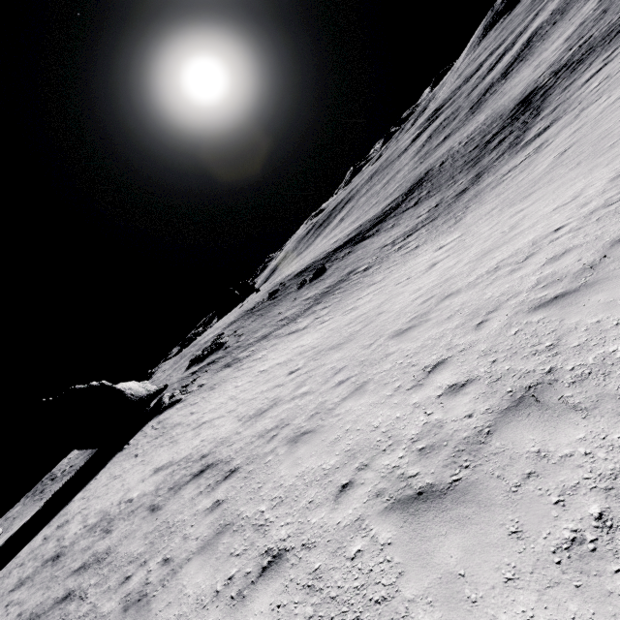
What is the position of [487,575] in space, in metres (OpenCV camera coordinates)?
(1.47, 2.19, 2.56)

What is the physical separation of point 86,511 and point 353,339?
46.5ft

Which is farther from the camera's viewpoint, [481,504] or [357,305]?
[357,305]

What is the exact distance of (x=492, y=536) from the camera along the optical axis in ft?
9.16

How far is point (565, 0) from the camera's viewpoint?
4931cm

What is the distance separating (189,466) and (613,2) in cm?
5435

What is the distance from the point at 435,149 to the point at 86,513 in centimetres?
5988

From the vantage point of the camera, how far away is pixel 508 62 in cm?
5431

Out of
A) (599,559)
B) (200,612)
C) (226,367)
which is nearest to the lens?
(599,559)

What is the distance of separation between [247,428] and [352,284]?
1785 centimetres

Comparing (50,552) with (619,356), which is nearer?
(619,356)

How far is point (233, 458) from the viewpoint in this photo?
8906mm

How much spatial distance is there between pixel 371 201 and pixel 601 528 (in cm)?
6579

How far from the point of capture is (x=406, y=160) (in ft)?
226

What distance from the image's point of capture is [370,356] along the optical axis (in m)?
9.05

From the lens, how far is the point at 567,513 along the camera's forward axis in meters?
2.57

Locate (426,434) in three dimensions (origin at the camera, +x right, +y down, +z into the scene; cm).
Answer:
(170, 181, 451)

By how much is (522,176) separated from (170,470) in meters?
23.8

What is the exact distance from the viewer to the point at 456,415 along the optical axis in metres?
4.45

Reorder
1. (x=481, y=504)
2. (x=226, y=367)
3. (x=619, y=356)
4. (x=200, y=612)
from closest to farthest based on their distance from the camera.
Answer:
1. (x=481, y=504)
2. (x=619, y=356)
3. (x=200, y=612)
4. (x=226, y=367)

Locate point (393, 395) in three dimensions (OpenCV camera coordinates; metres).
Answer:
(1.66, 1.70, 6.14)

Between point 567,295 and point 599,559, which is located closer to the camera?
point 599,559

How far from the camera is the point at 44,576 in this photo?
402 inches
